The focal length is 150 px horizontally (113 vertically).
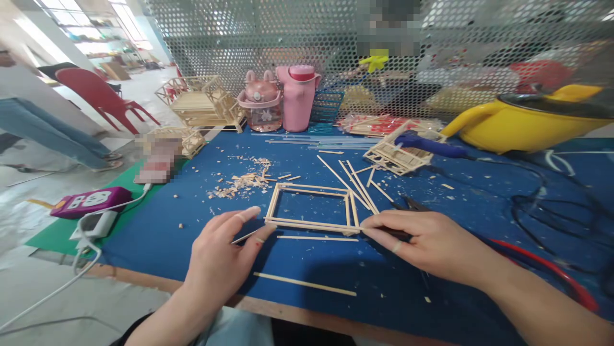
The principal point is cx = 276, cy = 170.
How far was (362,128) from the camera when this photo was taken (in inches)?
17.20

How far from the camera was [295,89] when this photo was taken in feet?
1.150

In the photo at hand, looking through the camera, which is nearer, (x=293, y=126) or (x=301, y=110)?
(x=301, y=110)

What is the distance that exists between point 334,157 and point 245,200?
25.2cm

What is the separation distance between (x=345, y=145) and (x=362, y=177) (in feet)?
0.457

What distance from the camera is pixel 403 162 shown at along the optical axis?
1.018ft

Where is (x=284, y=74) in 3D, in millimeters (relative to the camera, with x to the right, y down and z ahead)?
(18, -291, 344)

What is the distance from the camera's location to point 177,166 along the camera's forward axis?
38.0 centimetres

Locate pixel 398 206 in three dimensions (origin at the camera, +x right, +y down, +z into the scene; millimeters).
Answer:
(220, 83, 270)

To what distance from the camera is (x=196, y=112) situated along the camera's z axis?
1.582 ft

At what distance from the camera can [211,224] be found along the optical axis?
7.35 inches

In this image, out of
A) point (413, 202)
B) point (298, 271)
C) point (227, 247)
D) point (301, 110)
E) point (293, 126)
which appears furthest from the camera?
point (293, 126)

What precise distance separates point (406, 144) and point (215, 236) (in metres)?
0.394

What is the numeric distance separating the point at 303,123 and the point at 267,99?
5.30 inches

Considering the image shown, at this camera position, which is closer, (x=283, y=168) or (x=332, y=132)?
(x=283, y=168)

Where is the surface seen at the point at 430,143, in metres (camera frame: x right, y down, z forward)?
(0.294, -0.069, 0.287)

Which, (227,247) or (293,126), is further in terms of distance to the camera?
(293,126)

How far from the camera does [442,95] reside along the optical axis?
1.585 ft

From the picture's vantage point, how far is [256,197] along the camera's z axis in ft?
0.969

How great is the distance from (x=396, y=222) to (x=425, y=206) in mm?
161

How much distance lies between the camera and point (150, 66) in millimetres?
4448

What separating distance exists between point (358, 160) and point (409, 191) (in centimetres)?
12.6

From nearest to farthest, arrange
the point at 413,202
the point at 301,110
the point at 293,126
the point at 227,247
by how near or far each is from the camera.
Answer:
the point at 227,247 < the point at 413,202 < the point at 301,110 < the point at 293,126
